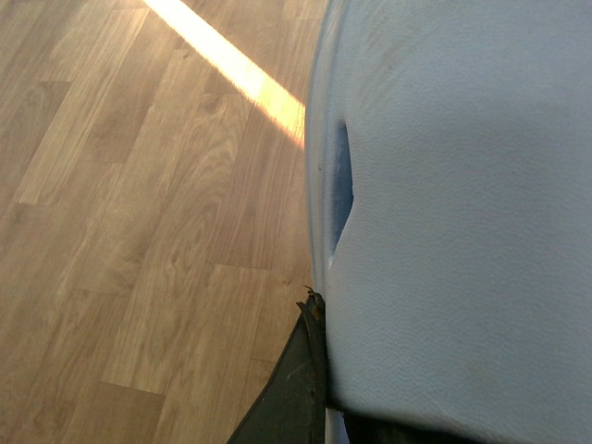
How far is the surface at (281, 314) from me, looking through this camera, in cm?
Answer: 51.8cm.
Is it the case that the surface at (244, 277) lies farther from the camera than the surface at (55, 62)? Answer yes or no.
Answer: No.
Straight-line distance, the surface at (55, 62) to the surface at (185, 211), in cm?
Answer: 53.3cm.
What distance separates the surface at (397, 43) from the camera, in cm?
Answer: 7.2cm.
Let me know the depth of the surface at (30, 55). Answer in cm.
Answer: 83.8cm.
